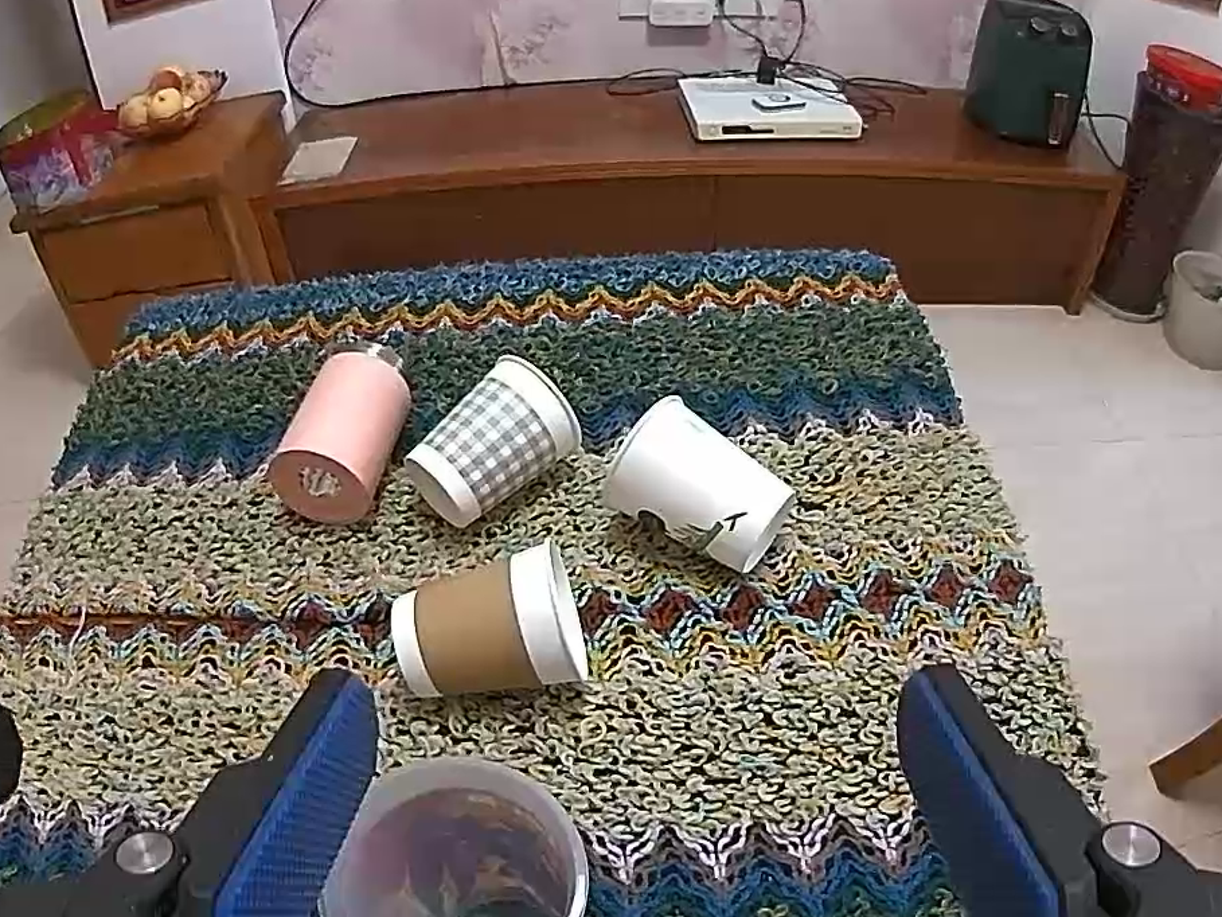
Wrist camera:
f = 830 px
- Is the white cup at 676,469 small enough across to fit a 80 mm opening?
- Yes
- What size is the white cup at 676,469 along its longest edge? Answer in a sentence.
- Lengthwise, the white cup at 676,469 comes in at around 92 mm.
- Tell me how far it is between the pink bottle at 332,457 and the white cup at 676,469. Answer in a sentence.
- A straight line from the pink bottle at 332,457 to the white cup at 676,469 would be 190 mm long.
